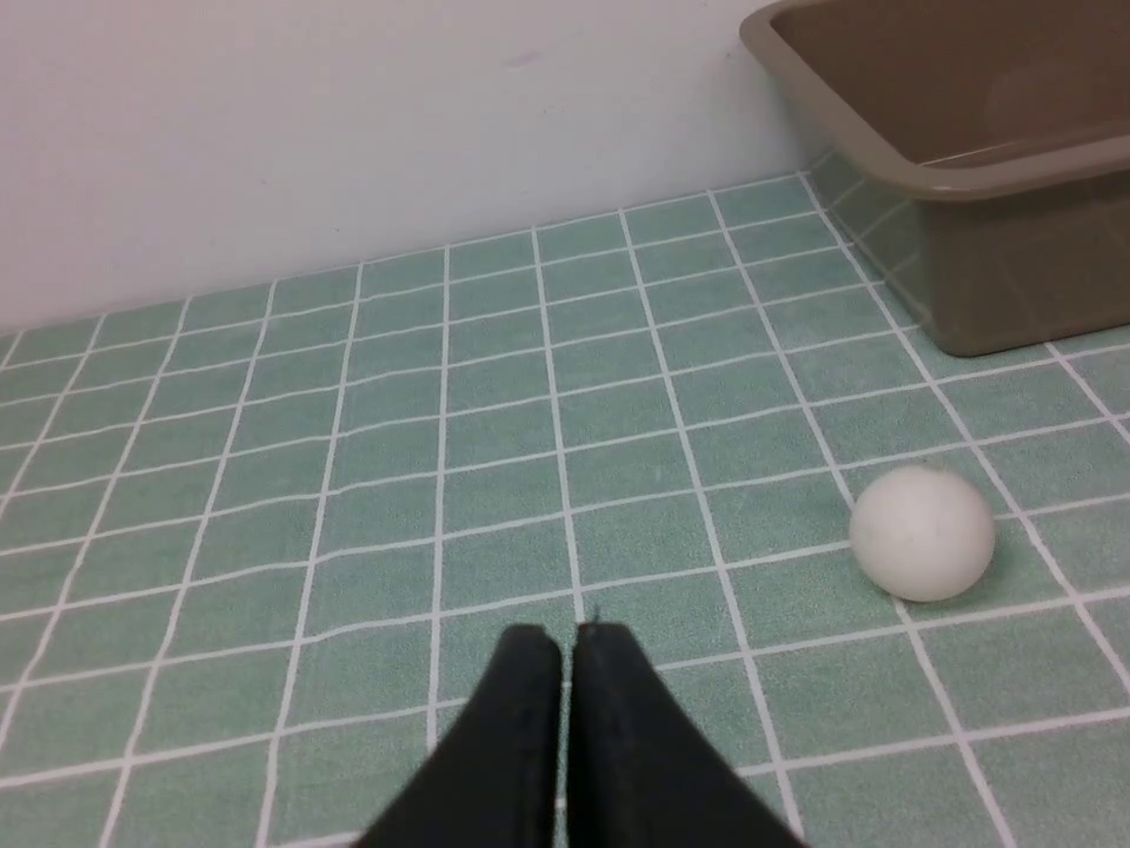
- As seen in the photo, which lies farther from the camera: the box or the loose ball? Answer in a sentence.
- The box is farther.
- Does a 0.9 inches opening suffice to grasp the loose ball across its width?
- no
